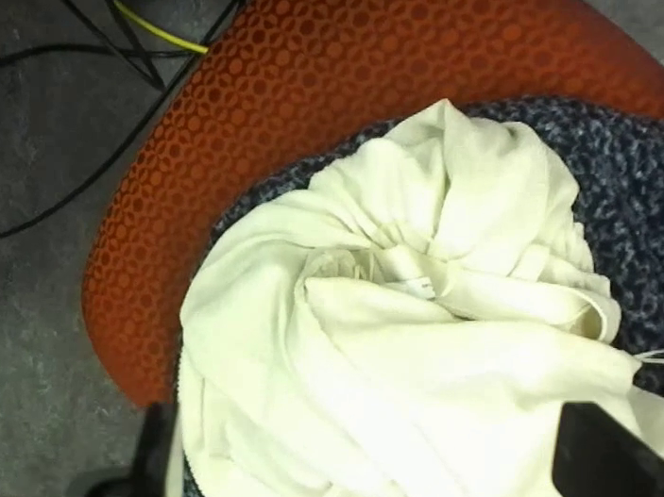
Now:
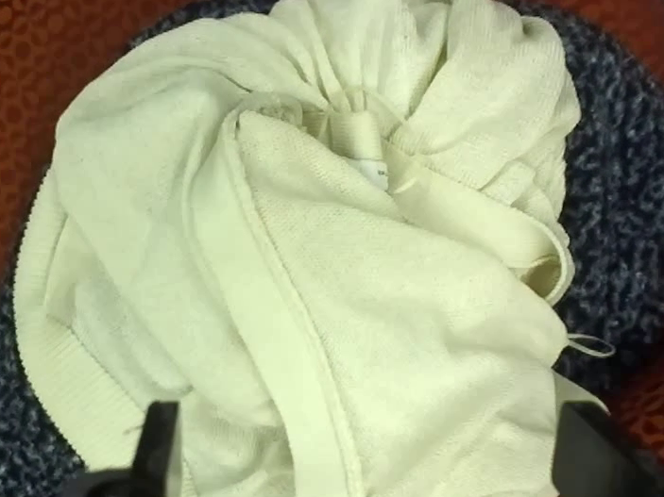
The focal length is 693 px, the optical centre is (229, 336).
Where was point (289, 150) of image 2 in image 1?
[347, 296]
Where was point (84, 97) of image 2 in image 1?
[194, 288]
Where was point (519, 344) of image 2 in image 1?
[588, 382]
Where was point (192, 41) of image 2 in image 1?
[259, 224]
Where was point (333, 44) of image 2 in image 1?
[363, 198]
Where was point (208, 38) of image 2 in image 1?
[270, 219]
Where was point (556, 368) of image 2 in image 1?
[642, 385]
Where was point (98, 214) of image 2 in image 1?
[226, 374]
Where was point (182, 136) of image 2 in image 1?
[270, 302]
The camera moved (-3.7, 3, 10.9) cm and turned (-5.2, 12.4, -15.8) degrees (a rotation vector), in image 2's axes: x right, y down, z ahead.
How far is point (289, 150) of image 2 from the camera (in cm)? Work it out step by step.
Match in image 1: (347, 296)
Lens distortion: small
Corrected for the turn = (347, 296) rotated by (5.2, -12.4, 15.8) degrees = (213, 247)
Shift in y = 247 - 150 = 97 px
Pixels from centre = 247 - 336 = -89 px
Depth = (focal length × move down - pixels from centre × move ahead) / shift = (693 × 3 - (-89) × 10.9) / 97 = (2079 - (-970.1)) / 97 = 3049.1 / 97 = 31.4 cm
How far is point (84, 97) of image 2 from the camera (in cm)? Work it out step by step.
Match in image 1: (194, 288)
Lens distortion: small
Corrected for the turn = (194, 288) rotated by (5.2, -12.4, 15.8) degrees = (64, 193)
Shift in y = 193 - 97 = 96 px
Pixels from centre = 193 - 336 = -143 px
Depth = (focal length × move down - pixels from centre × move ahead) / shift = (693 × 3 - (-143) × 10.9) / 96 = (2079 - (-1558.7)) / 96 = 3637.7 / 96 = 37.9 cm
